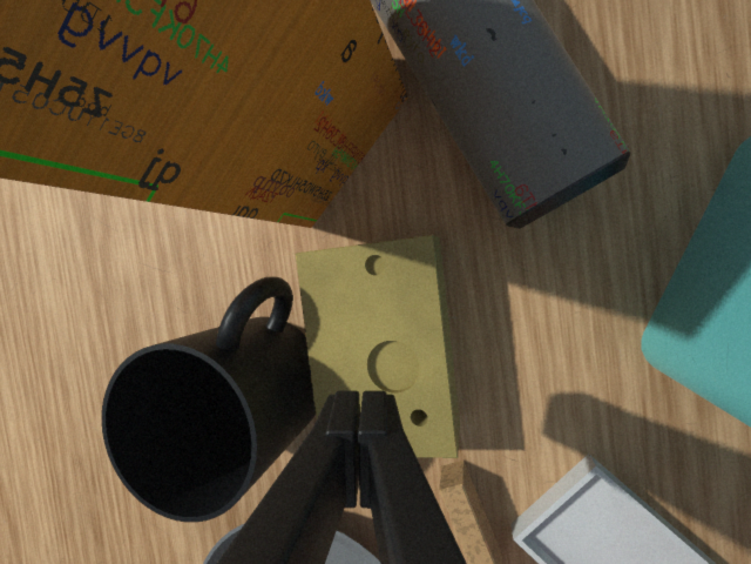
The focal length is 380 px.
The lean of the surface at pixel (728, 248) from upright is 0°.
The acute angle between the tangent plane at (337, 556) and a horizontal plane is 0°.
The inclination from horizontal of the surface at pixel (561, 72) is 35°.
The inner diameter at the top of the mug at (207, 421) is 3 in.
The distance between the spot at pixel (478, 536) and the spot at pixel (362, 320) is 5 in.
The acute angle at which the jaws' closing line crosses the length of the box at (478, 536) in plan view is 67°.
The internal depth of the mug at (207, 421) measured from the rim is 3 in.
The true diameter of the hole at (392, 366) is 1 in.
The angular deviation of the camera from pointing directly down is 14°.
